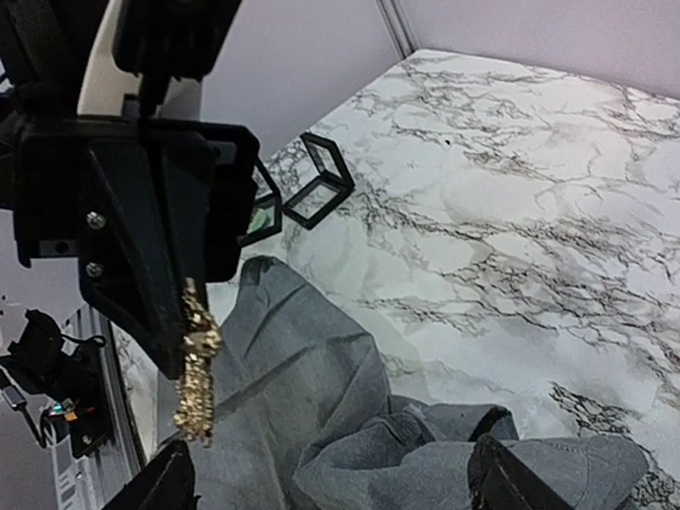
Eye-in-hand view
**Question:** Compute the lateral displacement of the garment at (319, 460) from the center of the fingertips. [m]
**Answer:** 0.004 m left

**Question:** Along the approach direction, how far is the garment at (319, 460) past the fingertips?
Options: 0.067 m | 0.040 m
**Answer:** 0.067 m

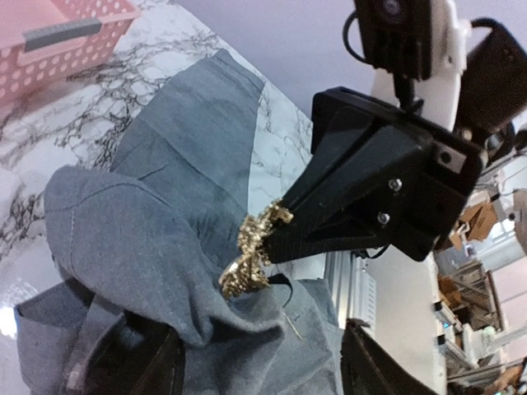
**Question:** Compute the lateral displacement of the cloth at (136, 220) from the center of the fingertips.
Options: 0.061 m left | 0.061 m right
**Answer:** 0.061 m left

**Question:** Along the approach direction, how far is the pink basket at (52, 39) past the fingertips?
Options: 0.216 m | 0.128 m
**Answer:** 0.128 m

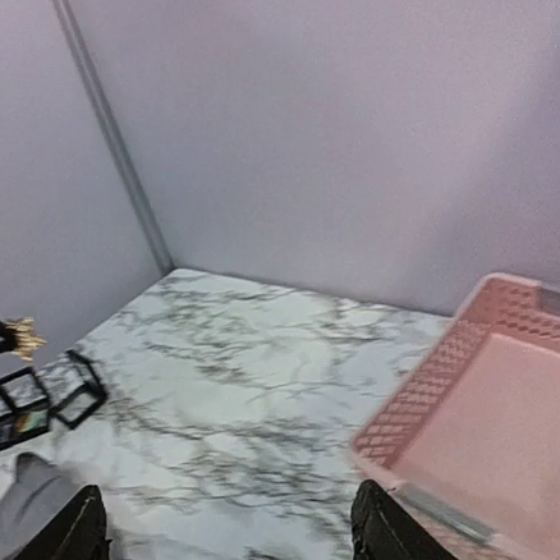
**Question:** Compute the lateral displacement of the pink plastic basket at (497, 443) from the center of the fingertips.
Options: 0.266 m right | 0.266 m left
**Answer:** 0.266 m right

**Question:** Along the approach direction, how far is the pink plastic basket at (497, 443) past the fingertips?
Options: 0.124 m | 0.184 m
**Answer:** 0.184 m

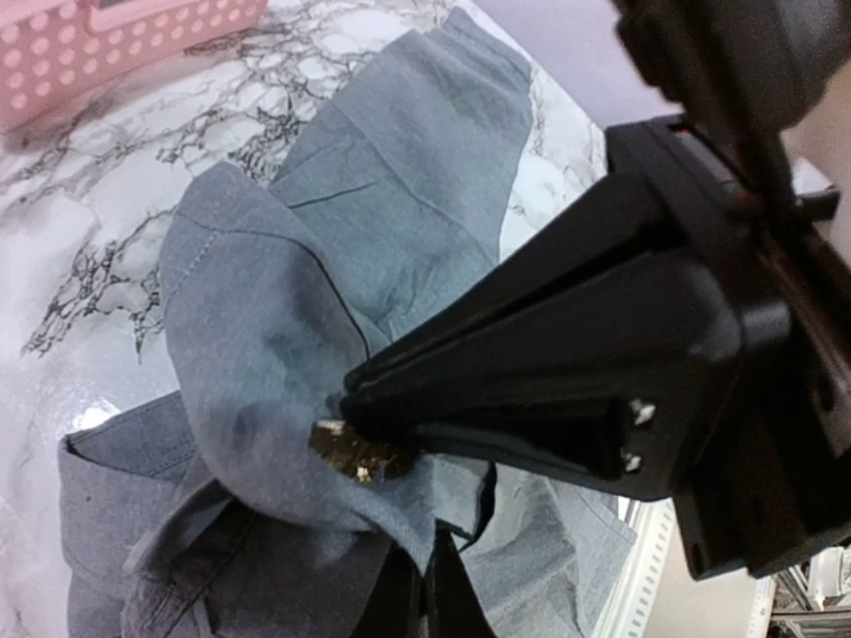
**Question:** Compute the lateral displacement of the cloth at (379, 249) from the center of the fingertips.
Options: 0.026 m right | 0.026 m left
**Answer:** 0.026 m left

**Question:** Along the approach direction, how far is the cloth at (379, 249) past the fingertips?
Options: 0.042 m | 0.410 m | 0.192 m | 0.090 m
**Answer:** 0.192 m

